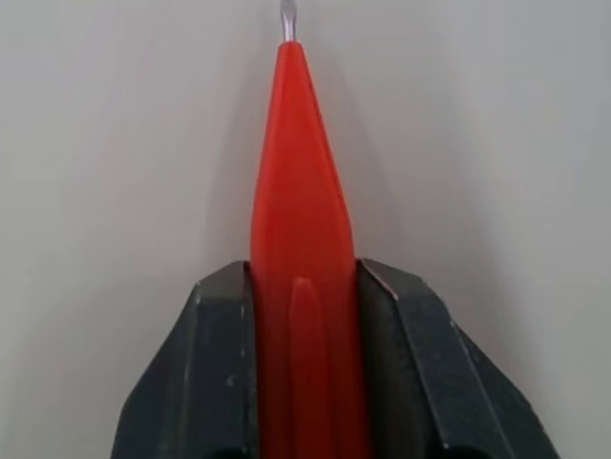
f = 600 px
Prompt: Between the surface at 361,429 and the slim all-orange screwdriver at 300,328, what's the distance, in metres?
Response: 0.016 m

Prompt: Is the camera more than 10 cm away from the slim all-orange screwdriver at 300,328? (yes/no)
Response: no

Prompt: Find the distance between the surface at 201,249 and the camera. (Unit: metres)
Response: 0.107 m

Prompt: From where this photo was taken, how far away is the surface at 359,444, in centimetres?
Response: 7.8 cm

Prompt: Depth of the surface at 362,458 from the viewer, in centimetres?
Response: 7.8 cm

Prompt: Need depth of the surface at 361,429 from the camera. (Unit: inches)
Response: 3.1 in

